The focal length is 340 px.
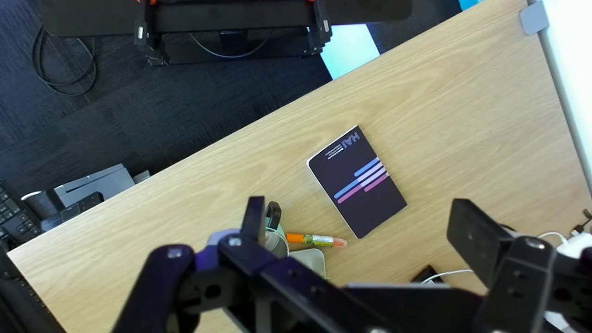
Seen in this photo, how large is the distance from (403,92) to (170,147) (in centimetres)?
101.0

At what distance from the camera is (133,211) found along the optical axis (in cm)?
67.1

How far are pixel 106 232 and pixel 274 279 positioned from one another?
69.5 centimetres

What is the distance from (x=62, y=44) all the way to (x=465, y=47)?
4.451 ft

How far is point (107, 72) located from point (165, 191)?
88.7cm

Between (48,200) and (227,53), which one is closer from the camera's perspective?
(48,200)

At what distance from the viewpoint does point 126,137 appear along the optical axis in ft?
4.45

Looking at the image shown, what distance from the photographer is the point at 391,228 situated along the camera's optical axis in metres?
0.75

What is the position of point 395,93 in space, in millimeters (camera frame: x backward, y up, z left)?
(-699, 154, -204)

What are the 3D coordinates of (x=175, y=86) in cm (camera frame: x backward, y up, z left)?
(-135.1, 32.7, 47.9)

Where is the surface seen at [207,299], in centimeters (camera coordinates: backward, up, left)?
(-11.4, -4.4, 3.0)

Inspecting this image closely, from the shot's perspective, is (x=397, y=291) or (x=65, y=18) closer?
(x=397, y=291)

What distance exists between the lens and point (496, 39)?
71.2 centimetres

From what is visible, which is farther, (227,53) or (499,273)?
(227,53)

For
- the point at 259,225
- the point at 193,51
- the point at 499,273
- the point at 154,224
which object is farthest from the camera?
the point at 193,51

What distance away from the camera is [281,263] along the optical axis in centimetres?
9.6

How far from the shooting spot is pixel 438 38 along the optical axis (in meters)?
0.69

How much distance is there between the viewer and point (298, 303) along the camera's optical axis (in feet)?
0.27

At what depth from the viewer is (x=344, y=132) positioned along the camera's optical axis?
698mm

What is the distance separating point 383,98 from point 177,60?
34.47 inches

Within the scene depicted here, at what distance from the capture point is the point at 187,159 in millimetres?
668

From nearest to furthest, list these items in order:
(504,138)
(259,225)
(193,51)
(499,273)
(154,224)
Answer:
(499,273)
(259,225)
(154,224)
(504,138)
(193,51)

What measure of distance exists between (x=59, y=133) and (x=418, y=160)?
4.341 ft
